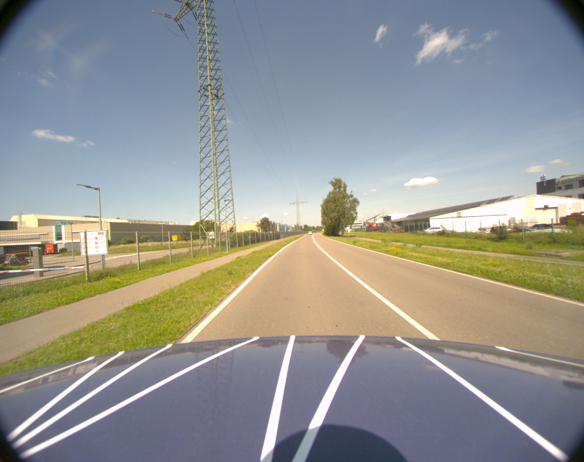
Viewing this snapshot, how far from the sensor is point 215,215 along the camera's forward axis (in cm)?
2914

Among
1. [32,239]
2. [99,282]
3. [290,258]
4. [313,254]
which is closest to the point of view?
[32,239]

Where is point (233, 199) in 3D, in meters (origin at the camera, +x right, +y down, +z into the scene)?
(-9.42, -5.32, 32.15)

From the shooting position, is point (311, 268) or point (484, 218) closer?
point (311, 268)

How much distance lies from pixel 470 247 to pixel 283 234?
41833 mm

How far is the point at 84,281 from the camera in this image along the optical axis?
27.5 feet

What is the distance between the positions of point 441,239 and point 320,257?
82.8 feet

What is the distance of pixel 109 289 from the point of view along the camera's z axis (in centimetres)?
700

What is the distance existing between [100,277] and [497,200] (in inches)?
2508

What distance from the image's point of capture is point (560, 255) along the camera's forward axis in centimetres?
1399

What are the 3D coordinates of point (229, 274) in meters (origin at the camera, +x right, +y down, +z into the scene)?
(-2.47, 1.60, 7.93)

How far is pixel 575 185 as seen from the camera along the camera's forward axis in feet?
172

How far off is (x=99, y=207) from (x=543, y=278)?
2168cm

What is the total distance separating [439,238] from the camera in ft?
99.6

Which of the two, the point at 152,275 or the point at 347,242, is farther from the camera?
the point at 347,242

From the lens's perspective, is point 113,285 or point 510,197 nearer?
point 113,285

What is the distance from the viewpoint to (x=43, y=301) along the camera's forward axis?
608 cm

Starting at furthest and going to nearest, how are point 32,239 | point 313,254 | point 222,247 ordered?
point 222,247
point 313,254
point 32,239

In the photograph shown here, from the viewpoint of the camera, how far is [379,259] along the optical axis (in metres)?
11.4

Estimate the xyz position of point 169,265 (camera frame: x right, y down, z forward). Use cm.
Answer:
(-779, 200, 1288)

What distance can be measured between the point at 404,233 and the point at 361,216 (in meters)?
10.7

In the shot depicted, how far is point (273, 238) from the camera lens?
42792 mm

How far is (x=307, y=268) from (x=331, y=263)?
177 cm
